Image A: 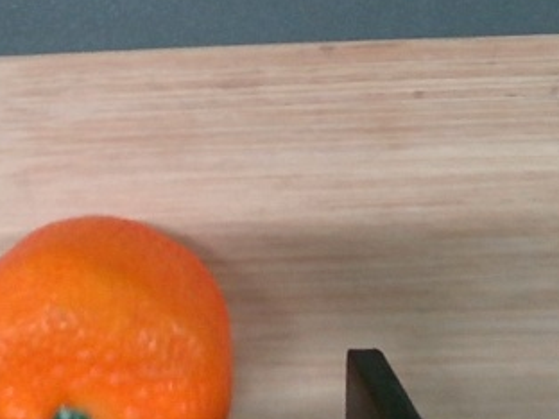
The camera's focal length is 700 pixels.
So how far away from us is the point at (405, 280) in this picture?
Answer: The depth is 19.7 cm.
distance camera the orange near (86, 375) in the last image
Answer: Somewhere near 13.9 cm.
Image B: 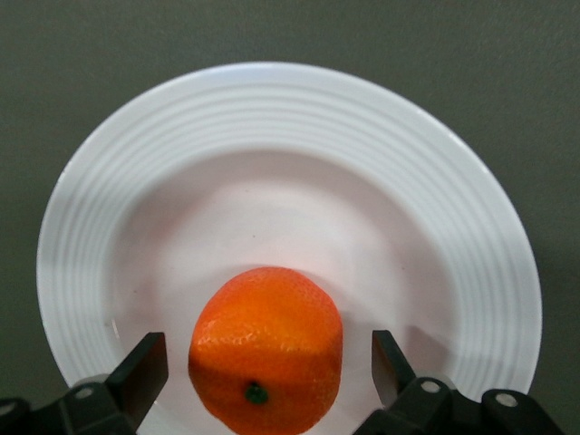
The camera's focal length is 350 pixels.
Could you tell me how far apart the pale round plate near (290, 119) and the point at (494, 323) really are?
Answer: I'd say 11.8 cm.
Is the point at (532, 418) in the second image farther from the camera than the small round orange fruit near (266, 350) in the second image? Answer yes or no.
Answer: No
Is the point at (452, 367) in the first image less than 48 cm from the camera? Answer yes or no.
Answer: Yes
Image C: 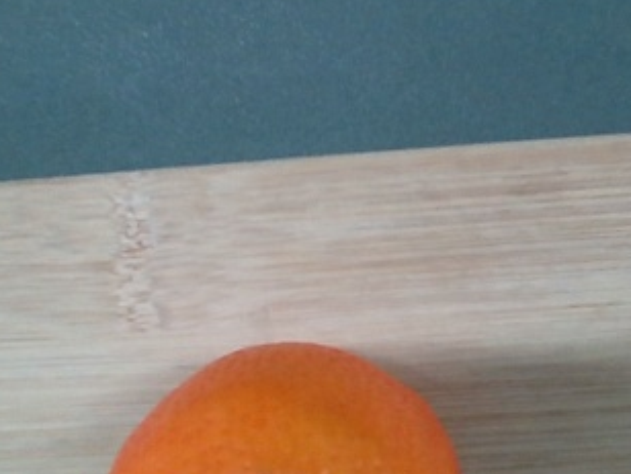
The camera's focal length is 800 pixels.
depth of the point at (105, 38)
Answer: The depth is 18.7 cm.
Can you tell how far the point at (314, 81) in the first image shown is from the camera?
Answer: Close to 18.6 cm.
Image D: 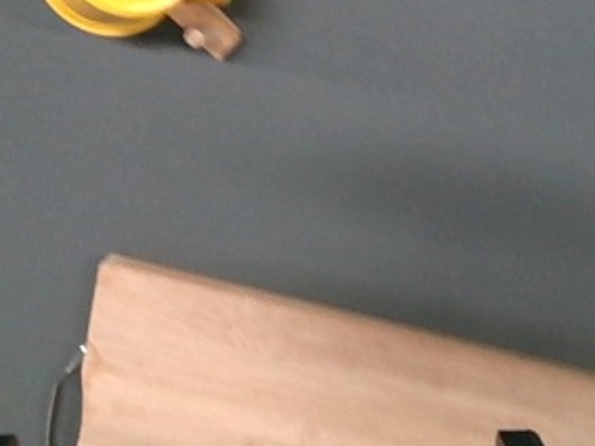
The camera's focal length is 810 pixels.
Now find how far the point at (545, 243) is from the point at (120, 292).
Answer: I get 25.9 cm.
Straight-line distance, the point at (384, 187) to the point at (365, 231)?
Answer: The distance is about 3.0 cm.
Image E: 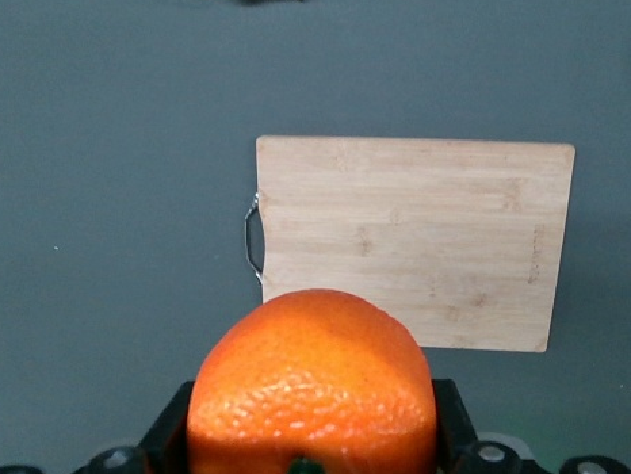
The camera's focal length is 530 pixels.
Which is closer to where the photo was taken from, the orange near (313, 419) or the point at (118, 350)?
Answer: Going with the orange near (313, 419).
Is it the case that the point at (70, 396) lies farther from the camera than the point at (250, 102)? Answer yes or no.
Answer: Yes
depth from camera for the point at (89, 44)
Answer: Looks like 56.9 cm.
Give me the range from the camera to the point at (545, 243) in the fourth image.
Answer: Somewhere near 47.9 cm.
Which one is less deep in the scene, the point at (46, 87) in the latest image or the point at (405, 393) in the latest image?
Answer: The point at (405, 393) in the latest image is in front.
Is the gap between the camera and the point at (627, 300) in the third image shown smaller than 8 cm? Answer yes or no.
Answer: No
